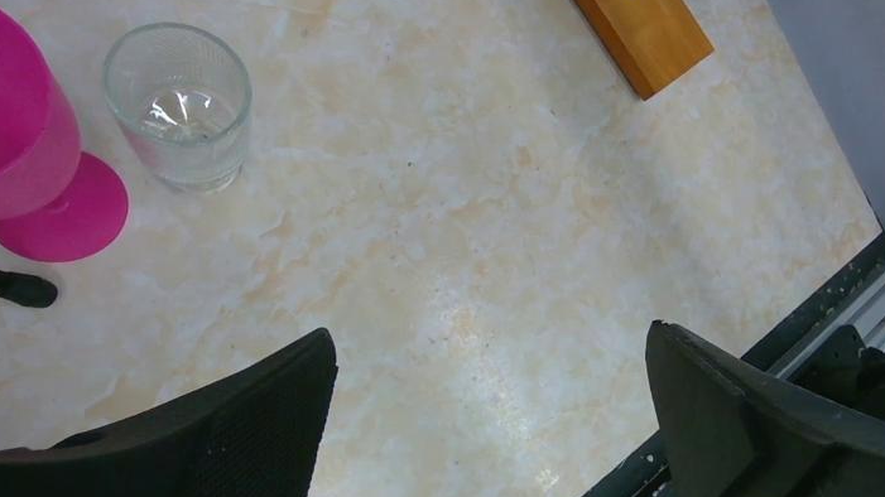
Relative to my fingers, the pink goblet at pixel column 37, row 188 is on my left.
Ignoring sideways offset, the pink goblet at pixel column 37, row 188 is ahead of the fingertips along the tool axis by 9.4 centimetres.
